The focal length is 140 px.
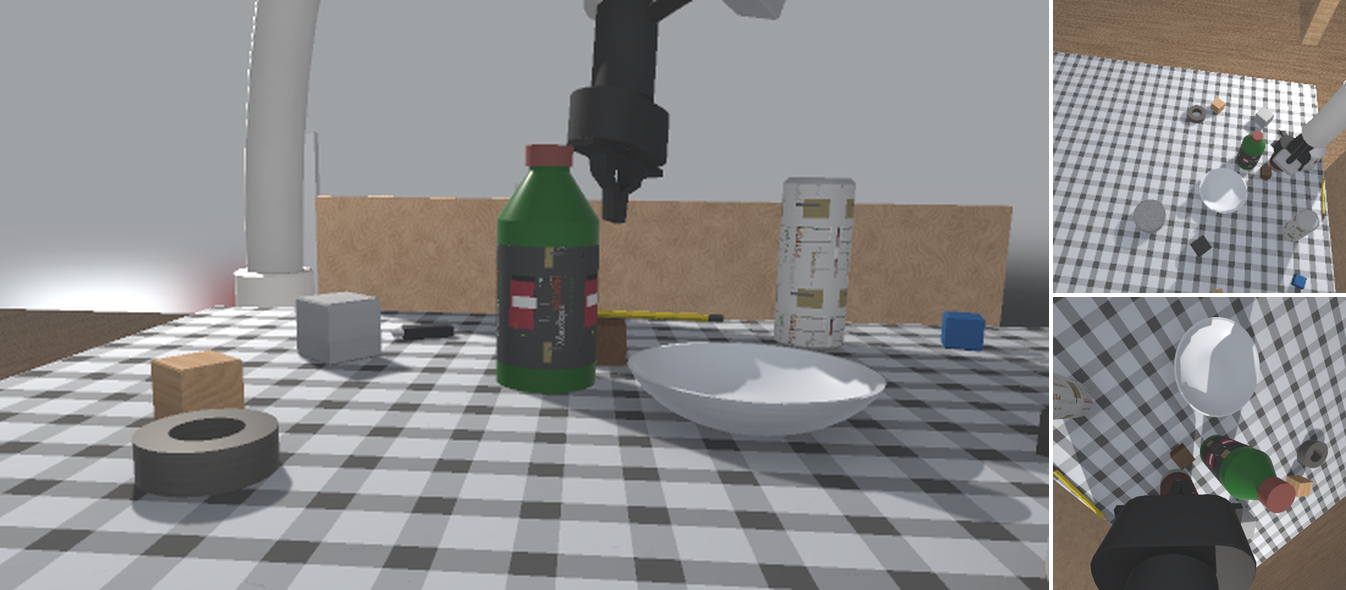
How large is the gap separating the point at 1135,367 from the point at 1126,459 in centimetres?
14.6

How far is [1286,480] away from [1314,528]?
2151 millimetres

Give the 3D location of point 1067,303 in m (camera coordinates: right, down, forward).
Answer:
(-0.170, -0.179, 0.164)

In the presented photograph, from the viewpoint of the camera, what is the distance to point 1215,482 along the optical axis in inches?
11.30

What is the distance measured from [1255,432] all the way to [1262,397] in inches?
2.62

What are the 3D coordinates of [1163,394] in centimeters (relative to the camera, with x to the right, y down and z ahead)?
(-6.0, -7.9, 22.2)

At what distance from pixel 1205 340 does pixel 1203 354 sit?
0.019 metres

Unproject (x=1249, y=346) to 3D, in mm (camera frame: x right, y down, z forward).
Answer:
(75, -149, 220)

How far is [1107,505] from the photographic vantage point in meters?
0.236

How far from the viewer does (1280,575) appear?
6.151 ft

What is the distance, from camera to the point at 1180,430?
0.243 m

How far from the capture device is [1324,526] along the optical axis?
6.157ft

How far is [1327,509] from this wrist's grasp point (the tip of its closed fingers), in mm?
461

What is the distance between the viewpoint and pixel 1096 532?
0.559 meters

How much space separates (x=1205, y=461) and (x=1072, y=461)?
213 millimetres

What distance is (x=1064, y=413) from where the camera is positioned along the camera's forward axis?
143mm

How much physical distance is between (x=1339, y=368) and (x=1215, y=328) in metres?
0.282

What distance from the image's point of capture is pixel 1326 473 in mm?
372

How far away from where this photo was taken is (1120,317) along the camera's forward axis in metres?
0.184
